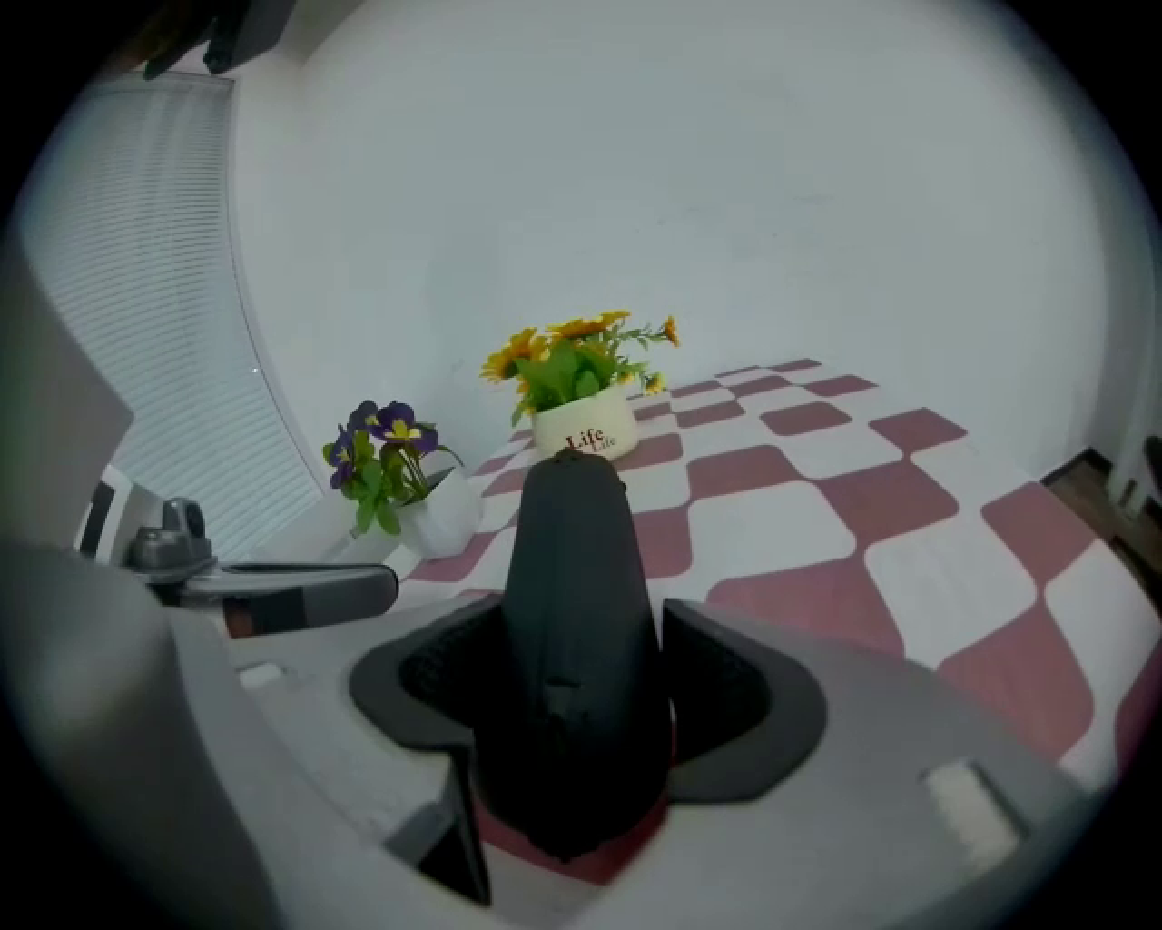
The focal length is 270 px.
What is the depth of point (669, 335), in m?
0.256
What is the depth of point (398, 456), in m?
0.187
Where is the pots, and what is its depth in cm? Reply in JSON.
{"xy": [587, 431], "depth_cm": 28.3}
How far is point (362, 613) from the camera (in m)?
0.119
